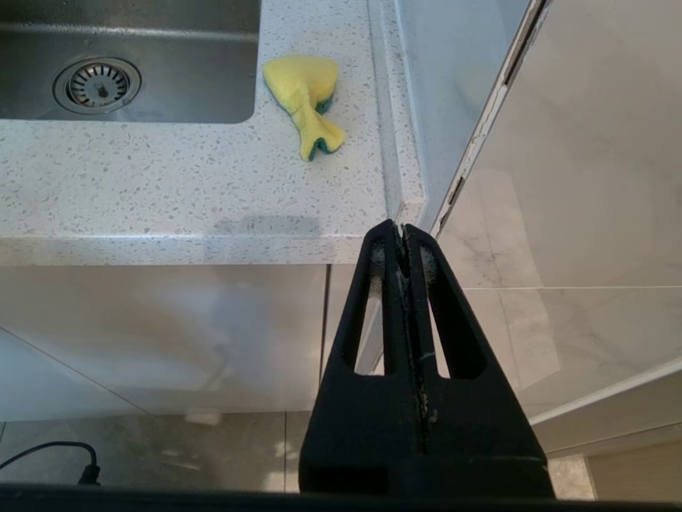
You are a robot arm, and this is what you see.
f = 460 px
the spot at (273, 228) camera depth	293 mm
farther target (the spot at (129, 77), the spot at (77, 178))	the spot at (129, 77)
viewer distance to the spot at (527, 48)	154 mm
